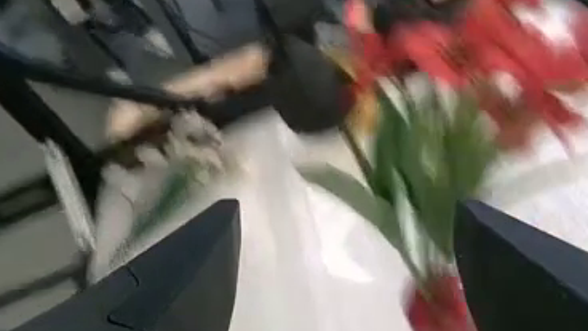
From where this photo was taken, how far away is the spot at pixel (x=0, y=154)? [cm] Return JSON. Answer: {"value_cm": 285.7}
Which has the larger distance to the camera, the spot at pixel (x=254, y=304) or the spot at pixel (x=194, y=40)? Return JSON. Answer: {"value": "spot at pixel (x=194, y=40)"}
Depth estimate for the spot at pixel (x=179, y=243), please. [cm] Return JSON. Answer: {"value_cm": 8.4}
Which is the more faraway one, the spot at pixel (x=579, y=207) or the spot at pixel (x=149, y=232)? Return JSON. Answer: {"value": "spot at pixel (x=149, y=232)"}
What depth does the camera see the spot at pixel (x=198, y=157) at? [cm] Return JSON. Answer: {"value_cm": 71.7}
What is the true 3D distance from the spot at pixel (x=254, y=304) to the spot at pixel (x=0, y=154)? [cm] Return JSON. Answer: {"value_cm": 277.7}
